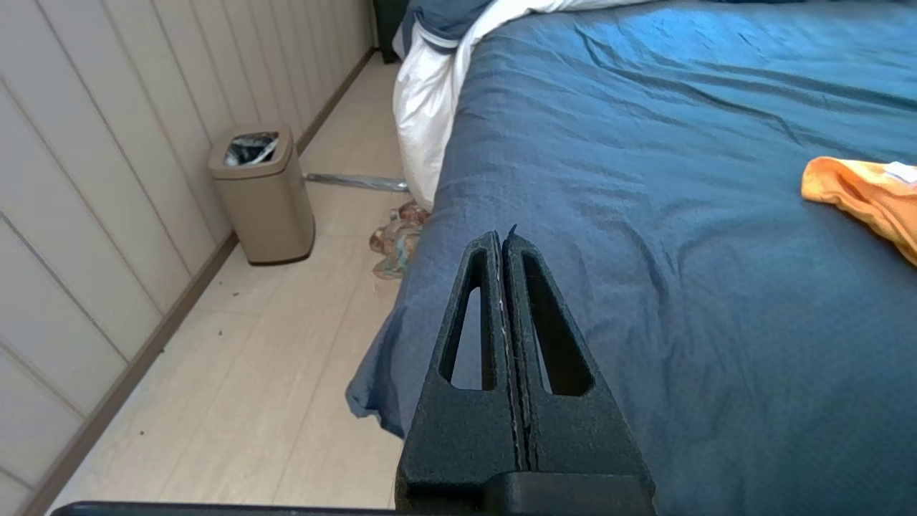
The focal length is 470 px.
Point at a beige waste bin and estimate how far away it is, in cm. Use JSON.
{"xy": [262, 188], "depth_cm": 92.8}
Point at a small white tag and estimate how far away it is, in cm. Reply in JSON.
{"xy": [896, 169], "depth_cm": 36.3}
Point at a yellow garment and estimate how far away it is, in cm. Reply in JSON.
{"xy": [855, 185], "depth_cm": 37.6}
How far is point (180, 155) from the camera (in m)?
0.905
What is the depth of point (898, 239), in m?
0.350
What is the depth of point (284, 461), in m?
0.739
